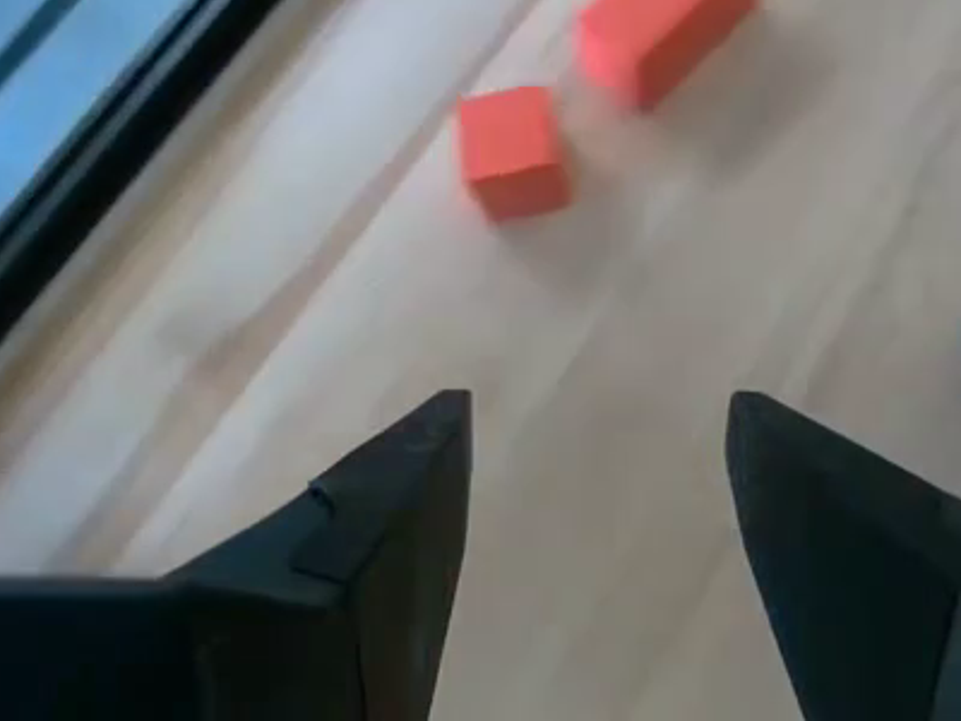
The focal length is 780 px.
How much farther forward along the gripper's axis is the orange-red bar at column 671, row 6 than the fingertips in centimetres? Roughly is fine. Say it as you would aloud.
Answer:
seventeen centimetres
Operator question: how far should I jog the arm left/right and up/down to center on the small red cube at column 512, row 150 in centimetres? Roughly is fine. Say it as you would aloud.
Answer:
left two centimetres and up two centimetres
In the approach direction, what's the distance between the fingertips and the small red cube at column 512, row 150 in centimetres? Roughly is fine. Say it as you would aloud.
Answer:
fourteen centimetres
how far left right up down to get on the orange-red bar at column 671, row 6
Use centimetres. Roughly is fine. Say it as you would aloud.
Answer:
right three centimetres and up six centimetres
